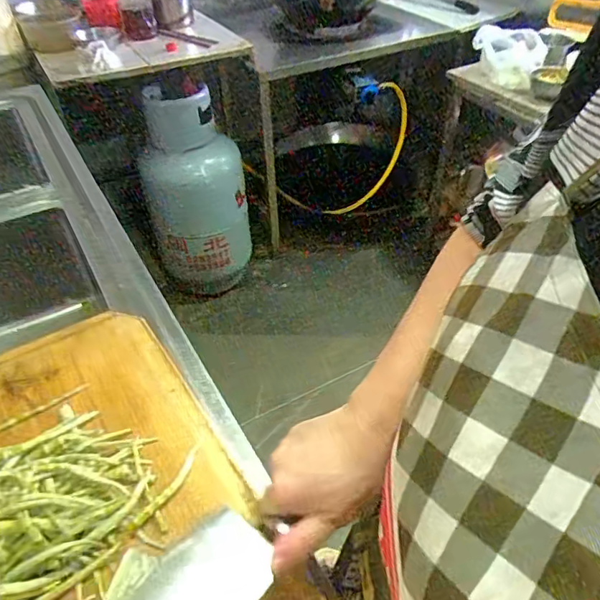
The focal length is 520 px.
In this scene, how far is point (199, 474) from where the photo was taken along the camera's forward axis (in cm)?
44.9

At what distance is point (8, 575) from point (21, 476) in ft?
0.239

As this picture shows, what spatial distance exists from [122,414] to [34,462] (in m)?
0.089

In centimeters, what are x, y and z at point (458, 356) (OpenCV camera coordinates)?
(7.4, 2.6, 24.0)

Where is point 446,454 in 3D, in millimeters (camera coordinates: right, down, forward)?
(63, 66, 220)

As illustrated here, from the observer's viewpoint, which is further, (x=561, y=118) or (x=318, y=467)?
(x=318, y=467)

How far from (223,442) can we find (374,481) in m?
0.168

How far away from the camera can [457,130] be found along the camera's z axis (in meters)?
1.745

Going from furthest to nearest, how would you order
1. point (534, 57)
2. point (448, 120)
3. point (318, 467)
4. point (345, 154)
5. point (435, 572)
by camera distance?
1. point (345, 154)
2. point (448, 120)
3. point (534, 57)
4. point (318, 467)
5. point (435, 572)

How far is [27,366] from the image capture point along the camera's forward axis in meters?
0.564

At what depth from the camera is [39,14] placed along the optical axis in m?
2.098

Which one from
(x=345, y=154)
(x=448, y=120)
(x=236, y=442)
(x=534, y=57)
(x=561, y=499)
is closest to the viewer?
(x=561, y=499)

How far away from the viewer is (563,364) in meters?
0.201

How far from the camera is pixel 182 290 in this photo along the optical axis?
1.843m

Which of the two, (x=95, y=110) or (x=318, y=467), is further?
(x=95, y=110)

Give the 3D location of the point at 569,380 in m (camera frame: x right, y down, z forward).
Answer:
(0.103, 0.031, 0.198)

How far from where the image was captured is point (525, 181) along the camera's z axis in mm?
317

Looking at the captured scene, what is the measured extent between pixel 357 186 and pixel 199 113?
103.8 centimetres

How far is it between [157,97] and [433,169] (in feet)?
3.180

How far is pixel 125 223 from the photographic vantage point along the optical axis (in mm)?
1665

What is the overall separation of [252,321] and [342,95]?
0.949 meters

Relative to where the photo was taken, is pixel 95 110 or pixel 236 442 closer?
pixel 236 442

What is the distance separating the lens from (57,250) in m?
0.975
